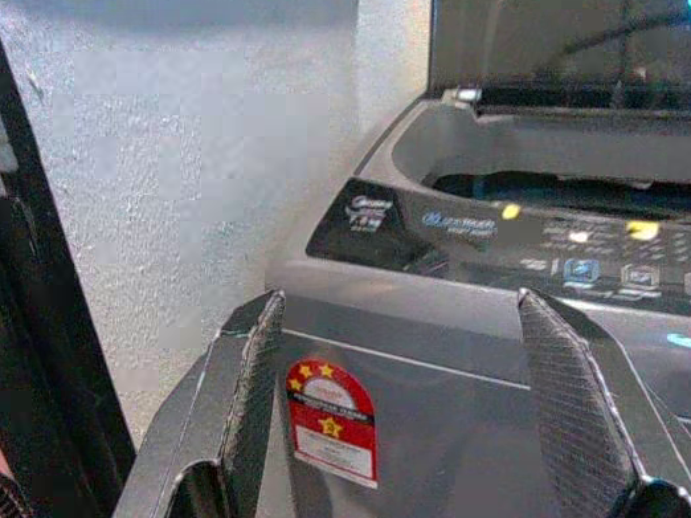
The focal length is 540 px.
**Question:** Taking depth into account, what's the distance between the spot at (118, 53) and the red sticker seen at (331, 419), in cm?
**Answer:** Approximately 32.5 cm.

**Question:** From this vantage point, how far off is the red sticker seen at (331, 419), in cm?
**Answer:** Around 41.4 cm.

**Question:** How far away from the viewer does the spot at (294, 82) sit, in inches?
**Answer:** Approximately 26.2 in.

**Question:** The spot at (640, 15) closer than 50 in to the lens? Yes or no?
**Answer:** yes

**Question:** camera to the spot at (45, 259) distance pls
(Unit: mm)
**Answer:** I'd say 365 mm.

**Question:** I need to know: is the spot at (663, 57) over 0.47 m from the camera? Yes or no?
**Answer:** yes

